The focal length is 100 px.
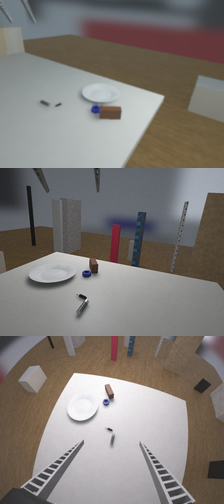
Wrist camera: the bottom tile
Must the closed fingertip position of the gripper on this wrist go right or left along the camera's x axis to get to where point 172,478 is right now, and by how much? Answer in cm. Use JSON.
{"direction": "right", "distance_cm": 5.3}

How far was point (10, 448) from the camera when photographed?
1026 mm

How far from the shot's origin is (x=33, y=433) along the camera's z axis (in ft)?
3.811

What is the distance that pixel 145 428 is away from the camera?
0.468m

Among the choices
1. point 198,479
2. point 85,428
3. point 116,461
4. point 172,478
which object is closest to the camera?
point 172,478

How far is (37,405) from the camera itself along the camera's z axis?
52.49 inches

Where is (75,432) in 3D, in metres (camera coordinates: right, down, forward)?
(-0.184, 0.060, 0.455)

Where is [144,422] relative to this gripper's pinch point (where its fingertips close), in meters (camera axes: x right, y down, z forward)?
(0.169, -0.024, 0.332)

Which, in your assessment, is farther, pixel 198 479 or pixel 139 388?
pixel 198 479

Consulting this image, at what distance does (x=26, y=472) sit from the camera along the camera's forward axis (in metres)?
0.928

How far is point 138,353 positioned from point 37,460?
2.573 metres

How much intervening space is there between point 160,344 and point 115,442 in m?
2.314

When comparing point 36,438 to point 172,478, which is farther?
point 36,438

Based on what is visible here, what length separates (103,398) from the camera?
1.722ft

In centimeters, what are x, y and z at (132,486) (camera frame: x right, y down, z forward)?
(9.7, 30.8, 36.8)

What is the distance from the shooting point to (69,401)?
0.497m

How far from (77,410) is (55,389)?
1350 millimetres

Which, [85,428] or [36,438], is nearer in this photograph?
[85,428]

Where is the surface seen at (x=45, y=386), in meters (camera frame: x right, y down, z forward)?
(-1.296, -0.656, 1.487)

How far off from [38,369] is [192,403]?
3.012 meters

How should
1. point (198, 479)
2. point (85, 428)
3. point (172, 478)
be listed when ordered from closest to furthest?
point (172, 478), point (85, 428), point (198, 479)

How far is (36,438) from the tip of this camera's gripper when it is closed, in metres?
1.525

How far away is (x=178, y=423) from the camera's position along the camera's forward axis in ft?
1.579

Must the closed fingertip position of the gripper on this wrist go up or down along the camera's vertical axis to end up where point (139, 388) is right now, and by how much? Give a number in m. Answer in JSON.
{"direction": "up", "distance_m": 0.229}

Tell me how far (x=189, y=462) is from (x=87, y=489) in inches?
60.02

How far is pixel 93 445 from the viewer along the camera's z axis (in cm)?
43.5

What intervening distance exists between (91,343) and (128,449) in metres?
2.837
